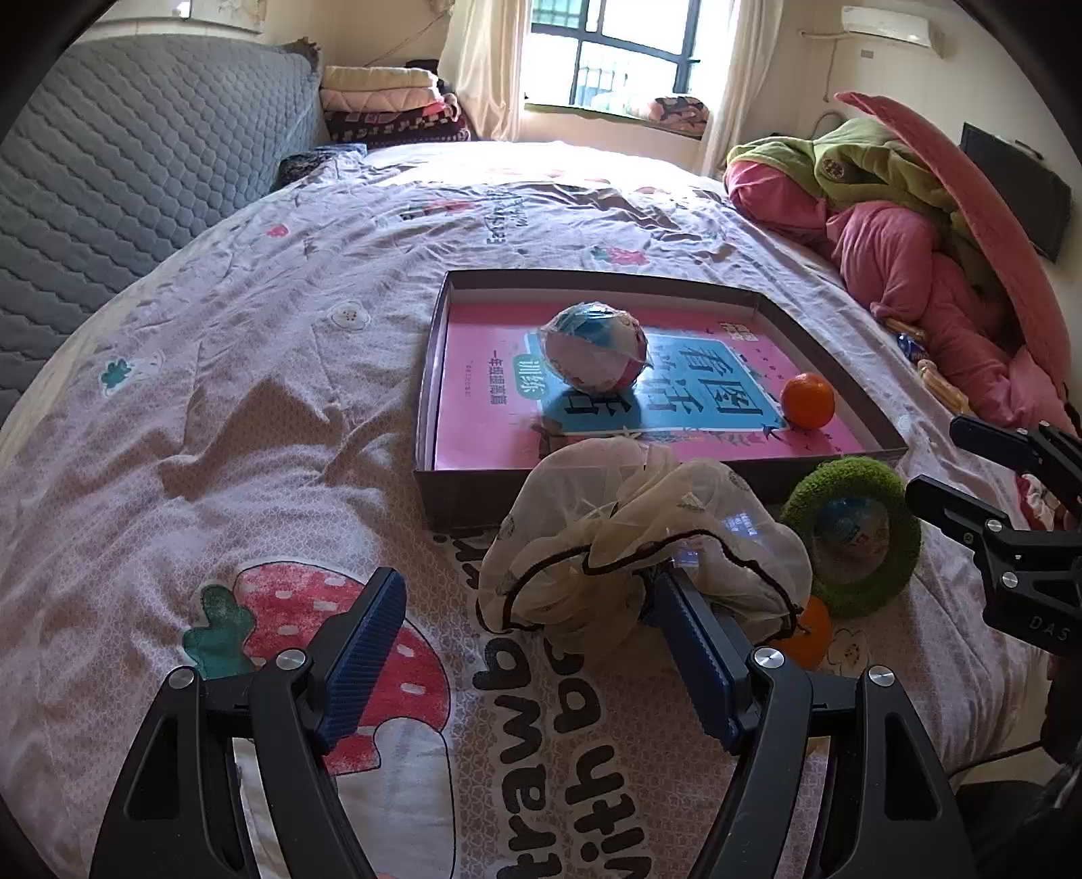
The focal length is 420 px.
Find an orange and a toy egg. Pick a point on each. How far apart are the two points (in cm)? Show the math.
Orange: at (805, 395), depth ≈ 22.5 cm
Toy egg: at (595, 346), depth ≈ 20.5 cm
Difference across the image ≈ 14.4 cm
Depth difference = 22.5 - 20.5 = 2.0 cm
Straight-line distance = √(difference across the image² + depth difference²) = √(14.4² + 2.0²) = 14.5 cm
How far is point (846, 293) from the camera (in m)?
0.56
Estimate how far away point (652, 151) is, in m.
2.18
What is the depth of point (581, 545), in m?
0.12
